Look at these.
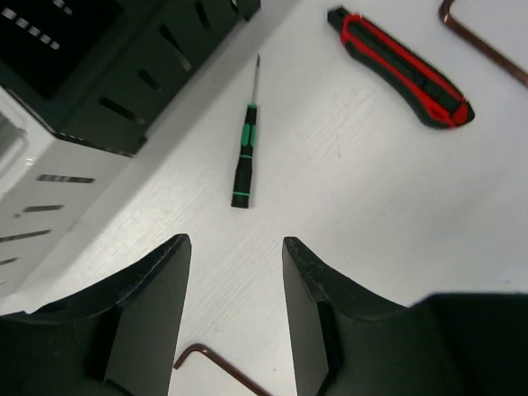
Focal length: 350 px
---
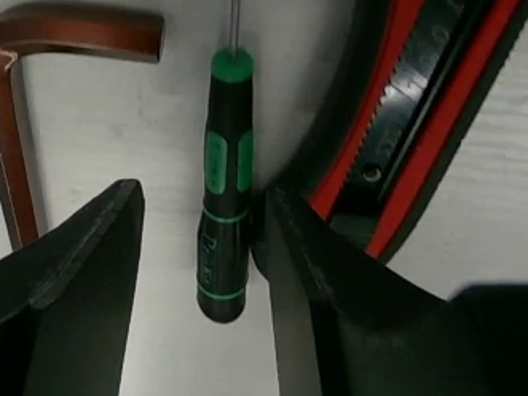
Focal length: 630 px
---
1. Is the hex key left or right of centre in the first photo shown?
right
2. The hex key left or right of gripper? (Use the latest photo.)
left
